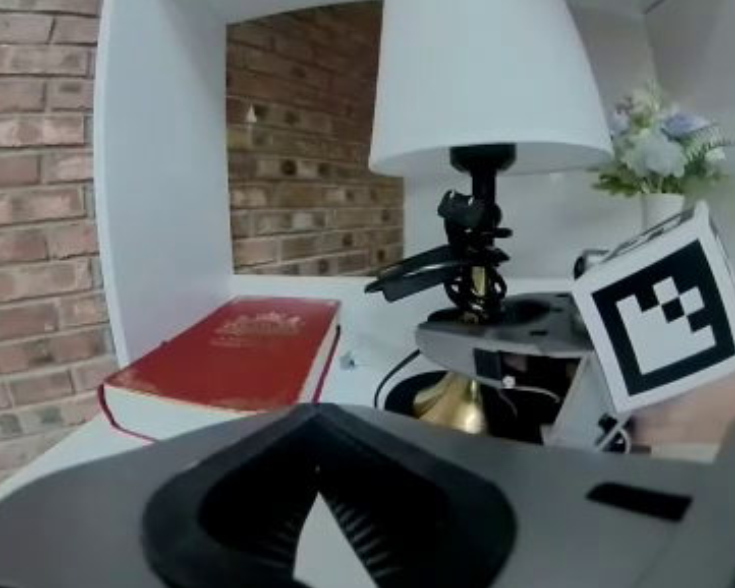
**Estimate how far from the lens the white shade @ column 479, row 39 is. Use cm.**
Looking through the camera, the white shade @ column 479, row 39 is about 11.7 centimeters away.

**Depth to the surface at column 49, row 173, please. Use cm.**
The surface at column 49, row 173 has a depth from the camera of 28.5 centimeters.

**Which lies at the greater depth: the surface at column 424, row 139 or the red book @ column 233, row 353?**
Between the surface at column 424, row 139 and the red book @ column 233, row 353, the more distant from the lens is the red book @ column 233, row 353.

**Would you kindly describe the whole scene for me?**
The view looks past a grey and black gripper toward a white surface with a white frame and brickwork behind it. A lamp with a pale shade stands near the middle, with a red hardcover book lying to its left. On the right there is a cube with a black-and-white square pattern, and pale flowers stand in the background.

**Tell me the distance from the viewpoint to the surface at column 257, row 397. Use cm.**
Relative to the camera, the surface at column 257, row 397 sits at a depth of 21.0 centimeters.

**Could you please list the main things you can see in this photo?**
Lamp, red book, flowers, black-and-white marker cube, brick wall, gripper parts.

